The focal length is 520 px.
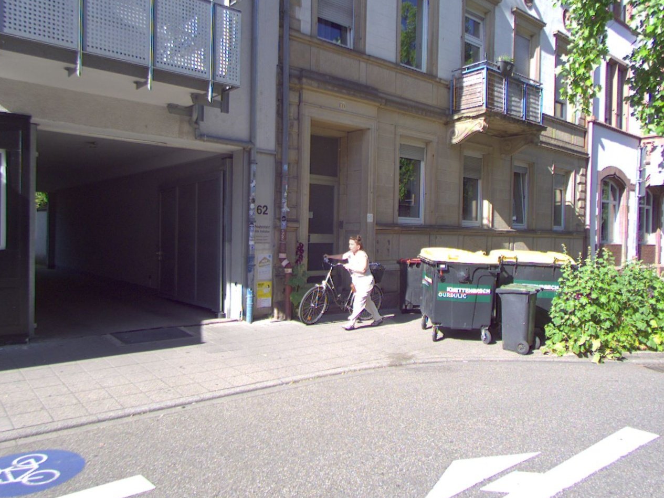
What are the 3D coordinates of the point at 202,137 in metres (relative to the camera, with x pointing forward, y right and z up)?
(7.84, -1.99, 1.64)

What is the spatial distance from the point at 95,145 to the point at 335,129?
4.67 m

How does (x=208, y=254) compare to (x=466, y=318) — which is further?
(x=208, y=254)

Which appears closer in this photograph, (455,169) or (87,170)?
(455,169)

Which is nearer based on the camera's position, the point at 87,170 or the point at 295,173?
the point at 295,173

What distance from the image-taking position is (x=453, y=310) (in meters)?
7.95

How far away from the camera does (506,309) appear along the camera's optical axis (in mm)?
7751

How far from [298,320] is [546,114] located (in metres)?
10.3

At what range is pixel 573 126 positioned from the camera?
16146 millimetres

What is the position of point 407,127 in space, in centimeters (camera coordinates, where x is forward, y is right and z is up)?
(1108, 158, 247)

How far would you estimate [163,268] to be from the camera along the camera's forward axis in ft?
35.8

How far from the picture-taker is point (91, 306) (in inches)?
373

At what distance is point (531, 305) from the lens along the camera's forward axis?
7.57 m

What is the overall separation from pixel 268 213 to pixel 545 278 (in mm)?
4532

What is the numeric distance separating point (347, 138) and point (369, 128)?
24.0 inches

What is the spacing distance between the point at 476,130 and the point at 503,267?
14.4ft

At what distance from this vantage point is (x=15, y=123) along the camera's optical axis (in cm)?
620

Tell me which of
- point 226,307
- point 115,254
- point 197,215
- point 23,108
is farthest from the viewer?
point 115,254

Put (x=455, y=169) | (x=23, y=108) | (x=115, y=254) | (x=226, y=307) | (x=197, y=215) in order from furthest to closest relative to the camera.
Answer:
(x=115, y=254)
(x=455, y=169)
(x=197, y=215)
(x=226, y=307)
(x=23, y=108)

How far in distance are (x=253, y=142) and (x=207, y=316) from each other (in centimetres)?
291

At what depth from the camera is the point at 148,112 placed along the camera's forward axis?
290 inches

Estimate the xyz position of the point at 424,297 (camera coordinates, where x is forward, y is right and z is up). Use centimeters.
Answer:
(886, 153, -78)

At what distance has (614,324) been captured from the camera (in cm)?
752
